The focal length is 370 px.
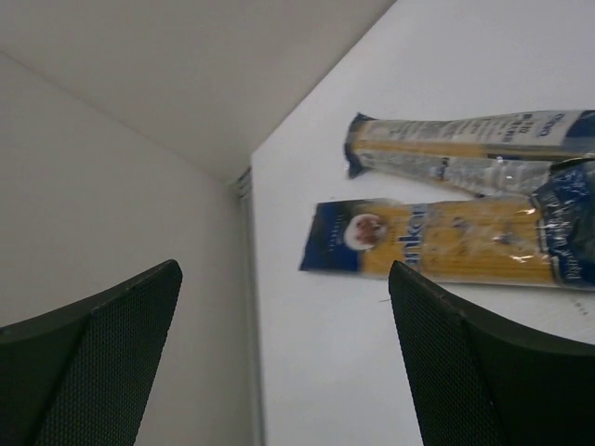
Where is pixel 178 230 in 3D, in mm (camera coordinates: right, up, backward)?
(-186, -7, -573)

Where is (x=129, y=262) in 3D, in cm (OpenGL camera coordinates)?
(-21.7, -4.7, -47.1)

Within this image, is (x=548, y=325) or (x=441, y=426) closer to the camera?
(x=441, y=426)

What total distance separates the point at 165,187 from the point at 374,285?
41.8cm

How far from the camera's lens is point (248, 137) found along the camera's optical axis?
69.8cm

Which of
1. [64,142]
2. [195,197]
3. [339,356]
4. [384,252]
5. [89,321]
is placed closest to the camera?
[89,321]

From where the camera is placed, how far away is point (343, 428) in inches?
12.17

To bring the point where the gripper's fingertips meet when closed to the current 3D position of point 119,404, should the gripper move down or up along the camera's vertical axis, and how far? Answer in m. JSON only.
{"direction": "down", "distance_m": 0.032}

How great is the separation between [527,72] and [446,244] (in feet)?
0.62

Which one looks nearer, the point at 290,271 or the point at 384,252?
the point at 384,252

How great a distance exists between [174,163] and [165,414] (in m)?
0.44

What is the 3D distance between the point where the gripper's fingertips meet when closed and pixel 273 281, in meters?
0.34

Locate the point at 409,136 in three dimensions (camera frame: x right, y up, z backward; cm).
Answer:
(10.9, 8.8, -35.4)

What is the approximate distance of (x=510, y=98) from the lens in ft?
1.07

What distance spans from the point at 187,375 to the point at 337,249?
23.5 cm

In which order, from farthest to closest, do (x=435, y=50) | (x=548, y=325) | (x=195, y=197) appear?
(x=195, y=197) → (x=435, y=50) → (x=548, y=325)

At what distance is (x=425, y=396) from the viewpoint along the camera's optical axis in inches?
4.14

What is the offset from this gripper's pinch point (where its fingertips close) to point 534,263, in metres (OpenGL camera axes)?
(0.151, -0.006, -0.073)

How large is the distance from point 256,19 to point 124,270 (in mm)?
423

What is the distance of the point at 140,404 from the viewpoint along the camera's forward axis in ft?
0.37

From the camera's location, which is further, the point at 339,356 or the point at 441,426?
the point at 339,356

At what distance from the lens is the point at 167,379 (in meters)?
0.41

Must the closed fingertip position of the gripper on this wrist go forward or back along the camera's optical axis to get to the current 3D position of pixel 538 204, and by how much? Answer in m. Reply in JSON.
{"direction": "forward", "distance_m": 0.079}

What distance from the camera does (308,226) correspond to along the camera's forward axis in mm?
478

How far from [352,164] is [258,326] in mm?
245

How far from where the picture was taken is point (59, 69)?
1.877 feet

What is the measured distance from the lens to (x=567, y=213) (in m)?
0.21
